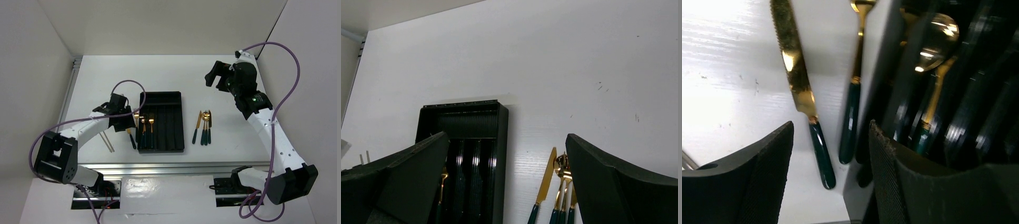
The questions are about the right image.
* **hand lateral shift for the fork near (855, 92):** 2.0 centimetres to the right
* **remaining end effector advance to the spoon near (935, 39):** 5.5 centimetres
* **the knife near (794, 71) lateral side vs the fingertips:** Left
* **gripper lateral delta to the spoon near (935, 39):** 7.6 centimetres to the right
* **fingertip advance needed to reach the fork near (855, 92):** 3.8 centimetres
